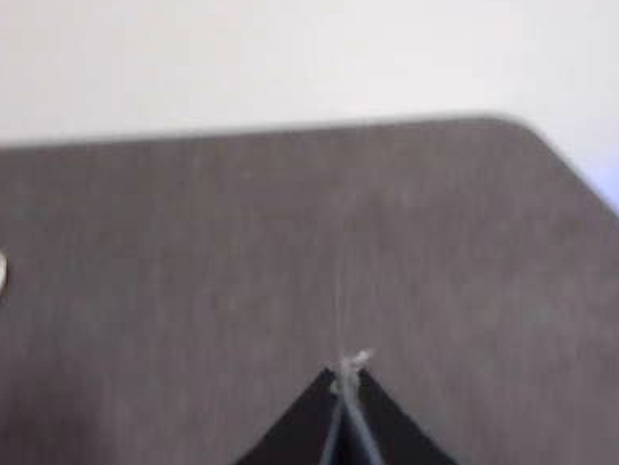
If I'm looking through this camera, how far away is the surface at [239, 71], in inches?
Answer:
Approximately 29.0 inches.
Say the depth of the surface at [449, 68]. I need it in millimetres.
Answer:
776 millimetres from the camera.
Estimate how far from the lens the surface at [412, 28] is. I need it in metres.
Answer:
Maybe 0.743 metres.
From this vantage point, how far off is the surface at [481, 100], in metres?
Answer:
The camera is 0.802 metres from the surface at [481, 100].
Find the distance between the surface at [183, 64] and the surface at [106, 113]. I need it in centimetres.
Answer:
approx 9.1 centimetres
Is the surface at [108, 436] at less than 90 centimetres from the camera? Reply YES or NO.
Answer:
YES
